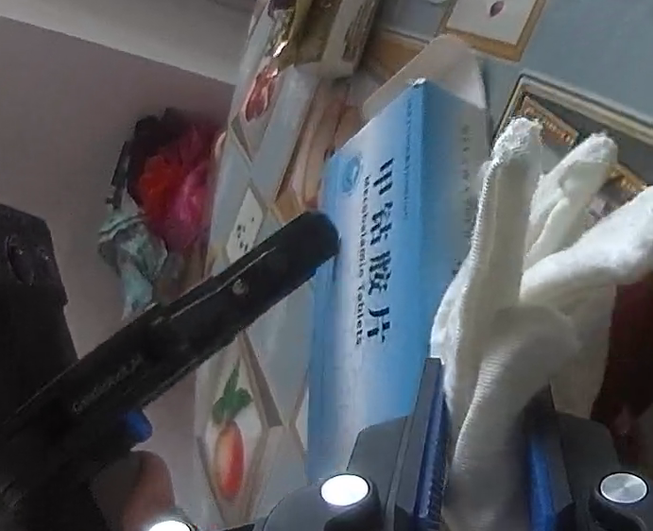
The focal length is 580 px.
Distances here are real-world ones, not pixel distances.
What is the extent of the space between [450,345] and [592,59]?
0.10 m

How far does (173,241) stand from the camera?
1.38m

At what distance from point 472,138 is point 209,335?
0.330 ft

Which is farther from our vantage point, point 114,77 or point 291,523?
point 114,77

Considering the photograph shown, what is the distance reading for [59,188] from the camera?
4.709 feet

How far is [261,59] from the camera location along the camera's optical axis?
544 mm

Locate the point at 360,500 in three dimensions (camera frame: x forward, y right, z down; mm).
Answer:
(84, 4, 36)

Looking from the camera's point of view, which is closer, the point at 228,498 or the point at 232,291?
the point at 232,291

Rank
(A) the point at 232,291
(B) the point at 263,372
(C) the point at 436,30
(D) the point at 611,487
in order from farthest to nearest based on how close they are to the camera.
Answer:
(B) the point at 263,372, (C) the point at 436,30, (A) the point at 232,291, (D) the point at 611,487

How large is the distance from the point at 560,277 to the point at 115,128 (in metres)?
1.45

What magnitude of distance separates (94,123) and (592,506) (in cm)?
147.8

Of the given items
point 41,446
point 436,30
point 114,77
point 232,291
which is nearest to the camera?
point 41,446

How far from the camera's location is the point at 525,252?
0.11 metres

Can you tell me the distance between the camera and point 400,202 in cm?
16.4

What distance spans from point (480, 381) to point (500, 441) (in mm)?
12

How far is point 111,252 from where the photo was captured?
1387 mm

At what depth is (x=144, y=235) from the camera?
4.473 feet

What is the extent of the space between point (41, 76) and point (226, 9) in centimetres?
50.5

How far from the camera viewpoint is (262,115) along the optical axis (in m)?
0.47

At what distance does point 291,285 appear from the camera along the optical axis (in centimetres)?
19.0

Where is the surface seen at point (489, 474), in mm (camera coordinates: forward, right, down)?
(103, 29, 40)

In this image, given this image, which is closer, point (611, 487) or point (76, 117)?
point (611, 487)

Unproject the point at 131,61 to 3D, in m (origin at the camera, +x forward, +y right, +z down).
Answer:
(1.258, -0.478, -0.455)
